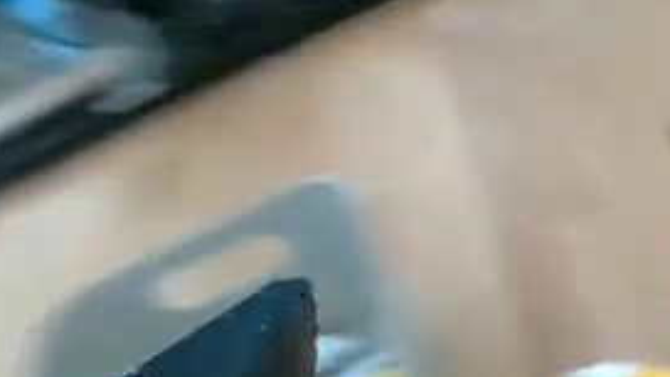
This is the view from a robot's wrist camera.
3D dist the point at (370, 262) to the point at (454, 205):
3.8 in
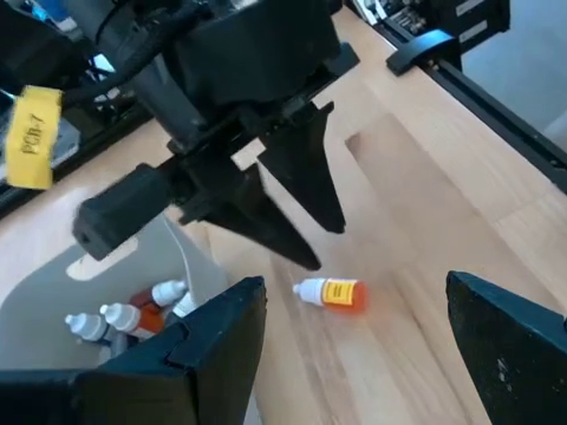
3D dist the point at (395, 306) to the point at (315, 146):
4.1 in
